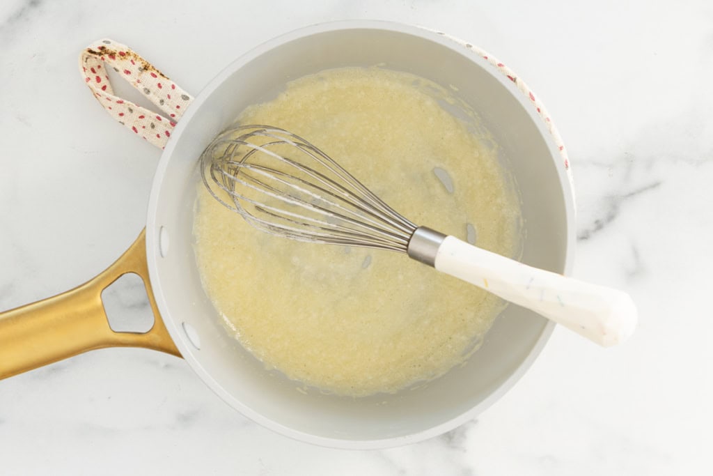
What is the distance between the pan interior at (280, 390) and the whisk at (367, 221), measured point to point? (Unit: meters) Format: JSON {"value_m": 0.102}
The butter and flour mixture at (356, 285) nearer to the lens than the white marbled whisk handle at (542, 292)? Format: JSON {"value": false}
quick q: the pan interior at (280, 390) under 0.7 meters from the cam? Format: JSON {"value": true}
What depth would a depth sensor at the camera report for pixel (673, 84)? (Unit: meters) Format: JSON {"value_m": 0.535}
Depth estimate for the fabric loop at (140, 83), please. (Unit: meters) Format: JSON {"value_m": 0.522}
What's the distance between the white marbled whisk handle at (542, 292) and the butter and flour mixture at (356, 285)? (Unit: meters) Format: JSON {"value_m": 0.142}
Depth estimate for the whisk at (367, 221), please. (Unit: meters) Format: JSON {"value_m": 0.496}
